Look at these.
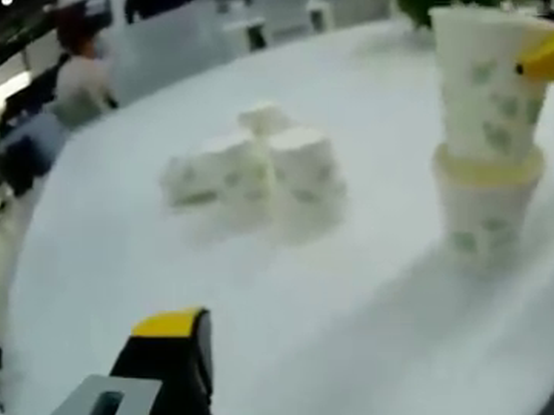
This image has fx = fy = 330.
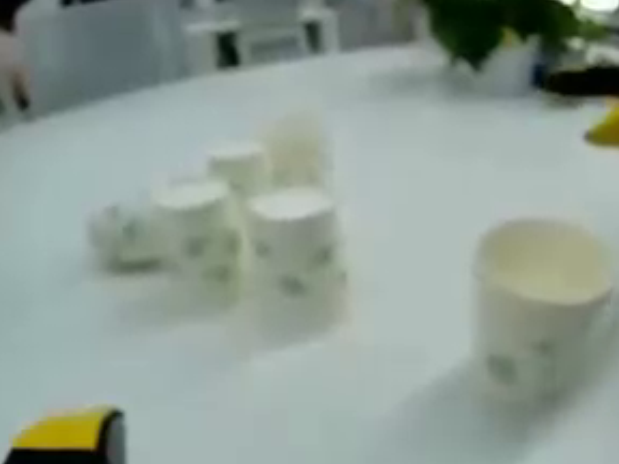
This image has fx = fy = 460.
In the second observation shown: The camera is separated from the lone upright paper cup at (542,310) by 17 cm.
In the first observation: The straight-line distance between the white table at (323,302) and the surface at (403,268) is 7 cm.
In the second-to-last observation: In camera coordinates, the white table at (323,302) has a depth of 23 cm.
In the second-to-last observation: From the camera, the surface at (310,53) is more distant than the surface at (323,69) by 21 cm.
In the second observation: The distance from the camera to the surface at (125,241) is 35 cm.
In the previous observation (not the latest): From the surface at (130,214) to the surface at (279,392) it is 32 cm.
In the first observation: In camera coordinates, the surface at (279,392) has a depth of 19 cm.
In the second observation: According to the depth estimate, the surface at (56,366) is 28 cm from the camera.
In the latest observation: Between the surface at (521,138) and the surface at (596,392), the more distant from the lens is the surface at (521,138).
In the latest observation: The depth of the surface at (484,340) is 21 cm.
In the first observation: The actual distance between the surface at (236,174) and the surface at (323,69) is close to 54 cm.
